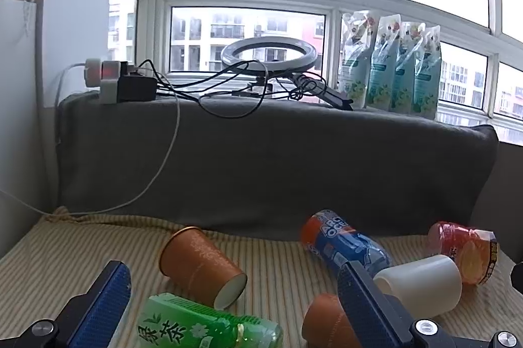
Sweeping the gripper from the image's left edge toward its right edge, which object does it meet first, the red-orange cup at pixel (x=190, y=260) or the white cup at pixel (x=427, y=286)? the red-orange cup
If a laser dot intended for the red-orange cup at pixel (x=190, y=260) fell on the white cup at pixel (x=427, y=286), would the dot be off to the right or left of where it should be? right
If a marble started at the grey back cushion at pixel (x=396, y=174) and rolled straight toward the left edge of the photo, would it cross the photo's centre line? yes
